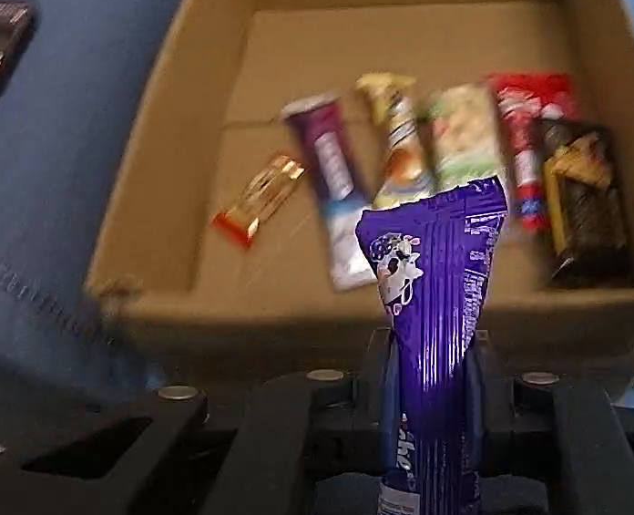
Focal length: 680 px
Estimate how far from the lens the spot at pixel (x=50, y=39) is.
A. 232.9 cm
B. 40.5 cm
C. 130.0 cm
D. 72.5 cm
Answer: B
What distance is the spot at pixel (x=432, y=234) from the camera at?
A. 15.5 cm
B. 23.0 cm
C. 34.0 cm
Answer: A
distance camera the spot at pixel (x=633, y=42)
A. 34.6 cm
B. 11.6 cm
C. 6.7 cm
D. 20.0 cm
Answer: A
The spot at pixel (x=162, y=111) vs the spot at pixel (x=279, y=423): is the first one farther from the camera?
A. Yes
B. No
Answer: A
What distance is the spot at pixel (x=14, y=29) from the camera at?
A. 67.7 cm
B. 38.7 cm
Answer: B
